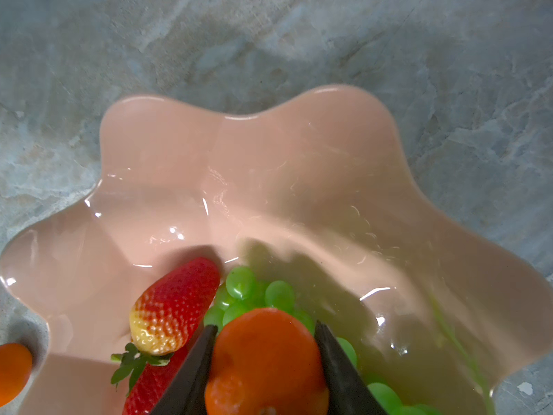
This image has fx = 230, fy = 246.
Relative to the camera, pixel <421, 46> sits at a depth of 150 mm.
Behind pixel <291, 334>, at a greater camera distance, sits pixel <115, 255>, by 68 mm.
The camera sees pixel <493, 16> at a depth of 146 mm.
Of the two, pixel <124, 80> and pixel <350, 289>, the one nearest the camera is pixel <350, 289>.
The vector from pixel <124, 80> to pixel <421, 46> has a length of 204 mm.
